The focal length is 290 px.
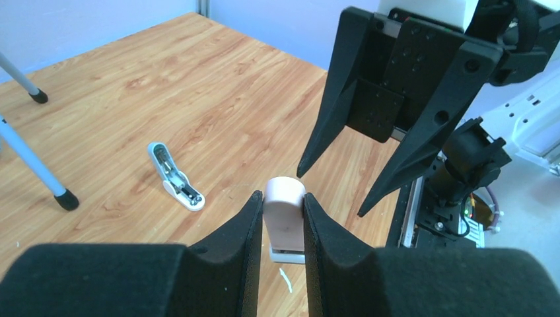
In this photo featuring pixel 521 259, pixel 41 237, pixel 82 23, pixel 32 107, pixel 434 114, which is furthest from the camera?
pixel 82 23

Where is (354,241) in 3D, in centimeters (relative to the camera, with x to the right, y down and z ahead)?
(2.1, 2.4, 8.5)

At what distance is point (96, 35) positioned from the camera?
615 mm

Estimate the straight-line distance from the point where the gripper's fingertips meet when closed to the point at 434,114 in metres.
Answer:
0.109

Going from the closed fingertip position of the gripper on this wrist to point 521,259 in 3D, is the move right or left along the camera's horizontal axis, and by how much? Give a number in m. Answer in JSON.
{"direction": "right", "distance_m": 0.029}

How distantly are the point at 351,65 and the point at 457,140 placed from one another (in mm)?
332

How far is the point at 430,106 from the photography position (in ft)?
0.584

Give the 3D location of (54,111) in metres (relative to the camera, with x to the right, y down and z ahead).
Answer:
(-0.393, -0.084, 0.480)

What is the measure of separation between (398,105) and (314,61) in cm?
64.7

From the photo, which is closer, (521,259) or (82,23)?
(521,259)

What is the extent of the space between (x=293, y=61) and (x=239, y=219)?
719mm

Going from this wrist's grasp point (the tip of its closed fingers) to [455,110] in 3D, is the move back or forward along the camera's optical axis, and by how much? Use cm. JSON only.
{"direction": "forward", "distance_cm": 2.1}

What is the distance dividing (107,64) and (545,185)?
983mm

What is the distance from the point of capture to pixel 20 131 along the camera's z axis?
44.0 cm

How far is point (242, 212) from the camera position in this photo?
111 mm

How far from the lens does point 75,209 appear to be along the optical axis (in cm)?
37.7

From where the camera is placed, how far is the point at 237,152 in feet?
1.649

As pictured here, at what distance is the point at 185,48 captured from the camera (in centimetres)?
69.6

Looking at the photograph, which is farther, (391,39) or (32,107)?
(32,107)

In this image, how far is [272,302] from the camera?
350mm

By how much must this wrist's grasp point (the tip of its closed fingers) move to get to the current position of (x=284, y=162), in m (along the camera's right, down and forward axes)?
(-0.001, -0.016, 0.360)

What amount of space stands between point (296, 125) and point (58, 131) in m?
0.411

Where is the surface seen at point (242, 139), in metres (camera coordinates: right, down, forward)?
(-0.078, -0.041, 0.527)

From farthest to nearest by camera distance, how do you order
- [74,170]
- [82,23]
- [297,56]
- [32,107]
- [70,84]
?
[297,56] → [82,23] → [70,84] → [32,107] → [74,170]

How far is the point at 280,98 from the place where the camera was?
2.084 feet

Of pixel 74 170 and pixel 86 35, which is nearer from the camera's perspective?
pixel 74 170
